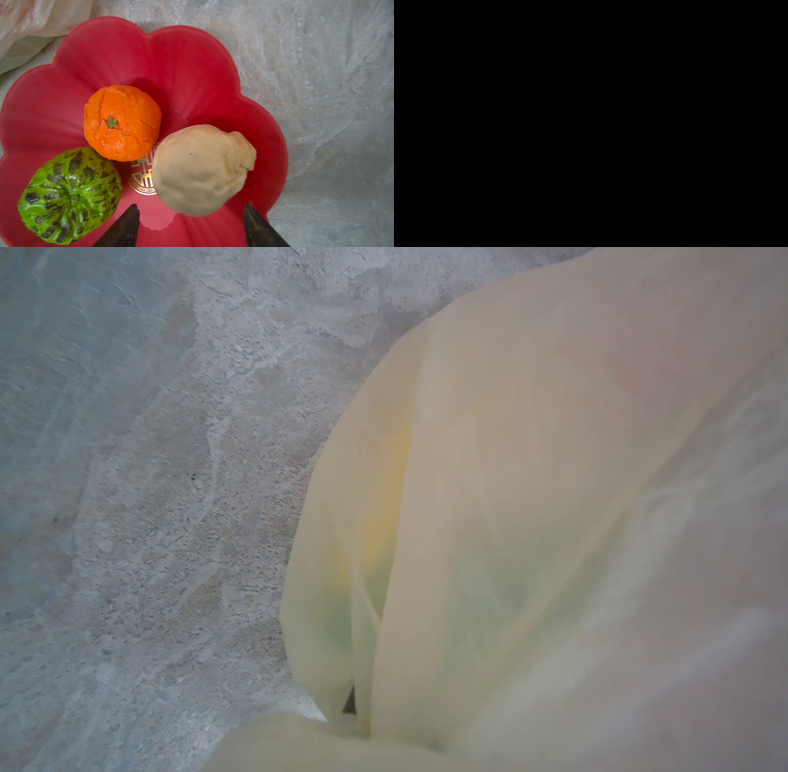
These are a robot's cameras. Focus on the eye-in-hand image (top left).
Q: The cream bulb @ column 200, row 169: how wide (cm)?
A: 7.5 centimetres
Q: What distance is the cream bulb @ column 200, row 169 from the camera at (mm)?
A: 102 millimetres
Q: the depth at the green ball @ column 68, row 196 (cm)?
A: 10.8 centimetres
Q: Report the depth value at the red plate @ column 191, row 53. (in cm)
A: 11.9 centimetres
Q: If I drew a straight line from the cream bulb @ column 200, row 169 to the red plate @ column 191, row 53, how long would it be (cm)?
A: 9.0 centimetres
